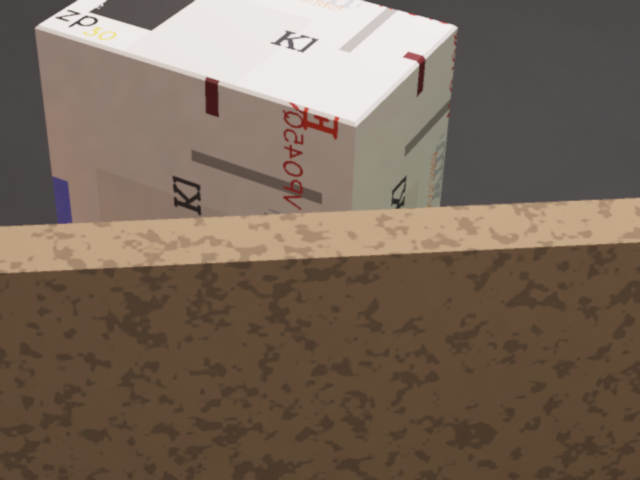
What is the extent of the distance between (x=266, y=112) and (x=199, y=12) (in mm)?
48

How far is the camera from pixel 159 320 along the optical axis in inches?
7.48

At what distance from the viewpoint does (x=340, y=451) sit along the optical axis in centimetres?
21.1

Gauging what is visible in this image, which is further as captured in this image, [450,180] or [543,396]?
[450,180]

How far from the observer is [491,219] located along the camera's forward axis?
19.5 centimetres

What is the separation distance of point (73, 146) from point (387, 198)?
0.290 ft

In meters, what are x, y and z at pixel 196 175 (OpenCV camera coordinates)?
(-0.032, -0.017, 0.335)

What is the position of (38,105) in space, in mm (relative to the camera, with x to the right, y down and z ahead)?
(-141, -67, 643)

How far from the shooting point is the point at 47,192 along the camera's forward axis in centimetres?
58.2

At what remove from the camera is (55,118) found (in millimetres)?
350

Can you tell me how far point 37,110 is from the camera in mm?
639

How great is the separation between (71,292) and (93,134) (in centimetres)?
16.7

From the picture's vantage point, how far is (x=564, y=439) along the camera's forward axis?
21.5 centimetres

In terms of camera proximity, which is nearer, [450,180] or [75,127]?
[75,127]

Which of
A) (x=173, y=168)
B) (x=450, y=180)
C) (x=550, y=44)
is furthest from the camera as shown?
(x=550, y=44)

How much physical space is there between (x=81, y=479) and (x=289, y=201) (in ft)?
0.422

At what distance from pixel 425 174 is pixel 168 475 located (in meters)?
0.166

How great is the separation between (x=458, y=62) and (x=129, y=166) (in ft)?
1.231

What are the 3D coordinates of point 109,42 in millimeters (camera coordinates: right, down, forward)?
(-54, -51, 329)

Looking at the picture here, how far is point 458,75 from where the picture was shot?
0.679m

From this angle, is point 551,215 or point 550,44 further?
point 550,44

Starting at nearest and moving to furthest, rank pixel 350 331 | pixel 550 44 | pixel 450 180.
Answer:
pixel 350 331
pixel 450 180
pixel 550 44

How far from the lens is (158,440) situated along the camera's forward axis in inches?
8.06
